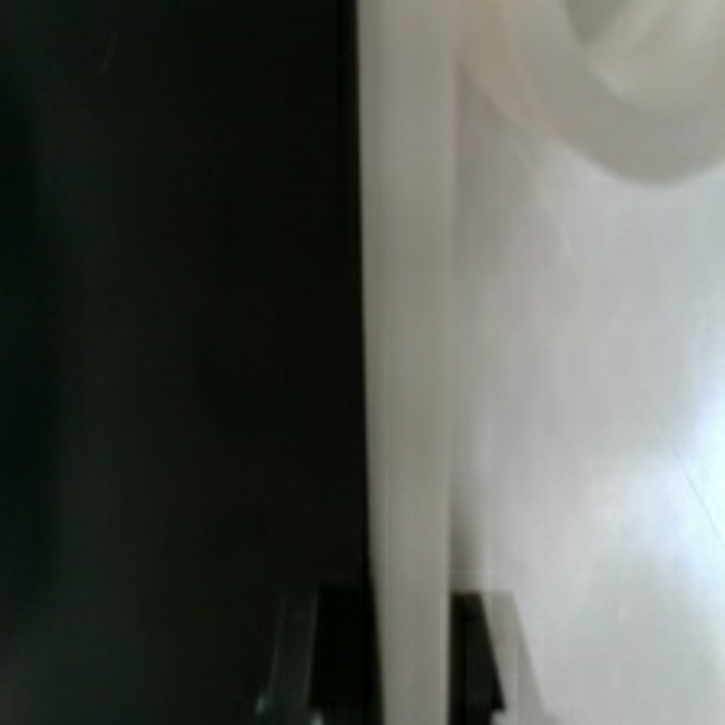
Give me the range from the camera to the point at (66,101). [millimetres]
Around 139 millimetres
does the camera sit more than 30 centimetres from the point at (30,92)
No
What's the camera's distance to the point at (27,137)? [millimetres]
Around 140 millimetres
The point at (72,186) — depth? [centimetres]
Around 14.2 centimetres
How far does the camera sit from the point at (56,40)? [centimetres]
Around 13.6 centimetres
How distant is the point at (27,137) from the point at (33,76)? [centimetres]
Around 1.0 centimetres
